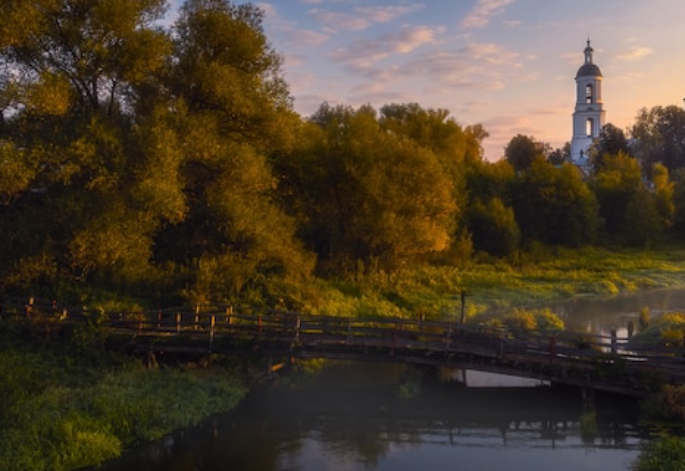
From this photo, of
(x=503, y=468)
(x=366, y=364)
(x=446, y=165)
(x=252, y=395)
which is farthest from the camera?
(x=446, y=165)

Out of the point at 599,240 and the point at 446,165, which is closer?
the point at 446,165

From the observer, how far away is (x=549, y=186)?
2720 inches

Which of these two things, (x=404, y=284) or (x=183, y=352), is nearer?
(x=183, y=352)

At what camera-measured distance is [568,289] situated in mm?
52215

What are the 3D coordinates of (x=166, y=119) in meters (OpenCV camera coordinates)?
(-7.51, -4.96, 28.76)

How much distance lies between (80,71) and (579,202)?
54516 mm

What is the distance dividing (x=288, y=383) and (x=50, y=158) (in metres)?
12.9

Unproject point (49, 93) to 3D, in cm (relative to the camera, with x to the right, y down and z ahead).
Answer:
(-1170, -569, 2709)

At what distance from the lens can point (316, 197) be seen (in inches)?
1641

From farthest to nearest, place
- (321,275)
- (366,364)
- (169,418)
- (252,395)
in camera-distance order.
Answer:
(321,275)
(366,364)
(252,395)
(169,418)

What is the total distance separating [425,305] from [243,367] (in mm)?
18310

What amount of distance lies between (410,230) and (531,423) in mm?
21259

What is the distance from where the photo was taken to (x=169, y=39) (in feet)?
101

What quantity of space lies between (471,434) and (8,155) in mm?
20038

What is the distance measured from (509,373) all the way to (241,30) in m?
19.9

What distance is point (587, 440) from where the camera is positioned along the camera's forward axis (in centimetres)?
1954

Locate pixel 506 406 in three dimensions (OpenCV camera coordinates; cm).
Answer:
(578, 603, 2322)

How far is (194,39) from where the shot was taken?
31688mm

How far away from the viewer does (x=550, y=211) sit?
69039 millimetres

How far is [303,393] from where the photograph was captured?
25057 millimetres

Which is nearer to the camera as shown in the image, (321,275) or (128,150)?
(128,150)

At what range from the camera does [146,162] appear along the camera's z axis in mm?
27419
